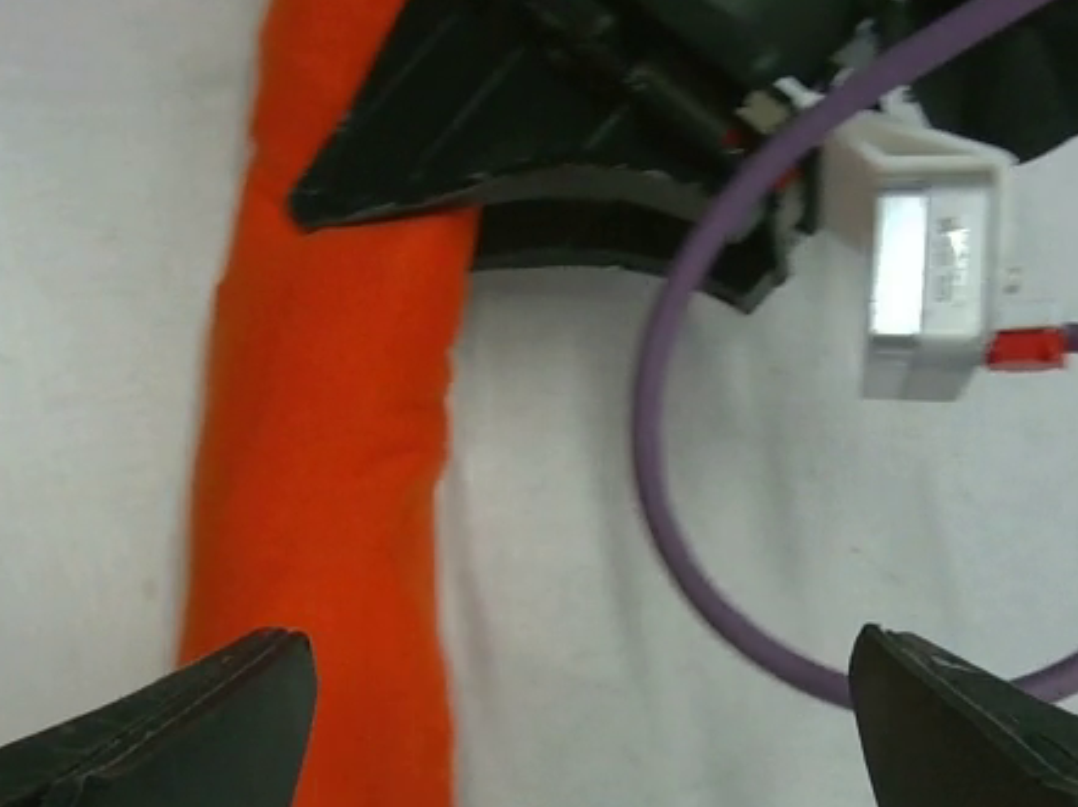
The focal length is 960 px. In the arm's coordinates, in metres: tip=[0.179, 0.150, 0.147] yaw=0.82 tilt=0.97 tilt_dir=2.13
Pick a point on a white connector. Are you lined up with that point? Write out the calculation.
White connector: at (937, 264)
Spot straight below the gripper: (418, 608)
Error right in the image ≈ 0.084 m
Error up in the image ≈ 0.073 m
Image right, in the arm's axes = (cos(yaw), sin(yaw)) = (cos(0.82), sin(0.82)) = (0.682, 0.731)
Image up, in the arm's axes = (-sin(yaw), cos(yaw)) = (-0.731, 0.682)
Move = error right × image right + error up × image up = 0.084 × (0.682, 0.731) + 0.073 × (-0.731, 0.682) = (0.004, 0.111) m
Goal = tip + move = (0.179, 0.150) + (0.004, 0.111) = (0.183, 0.261) m
Distance to move = √(0.004² + 0.111²) = 0.111 m
Lined up (within 0.02 m)? 0.111 ≥ 0.02, so no
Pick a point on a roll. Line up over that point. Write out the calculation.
Roll: at (323, 498)
Spot straight below the gripper: (418, 608)
Error right in the image ≈ -0.026 m
Error up in the image ≈ 0.028 m
Image right, in the arm's axes = (cos(yaw), sin(yaw)) = (cos(0.82), sin(0.82)) = (0.682, 0.731)
Image up, in the arm's axes = (-sin(yaw), cos(yaw)) = (-0.731, 0.682)
Move = error right × image right + error up × image up = -0.026 × (0.682, 0.731) + 0.028 × (-0.731, 0.682) = (-0.038, 0.000) m
Goal = tip + move = (0.179, 0.150) + (-0.038, 0.000) = (0.141, 0.150) m
Distance to move = √((-0.038)² + 0.000²) = 0.038 m
Already lined up (within 0.02 m)? 0.038 ≥ 0.02, so no
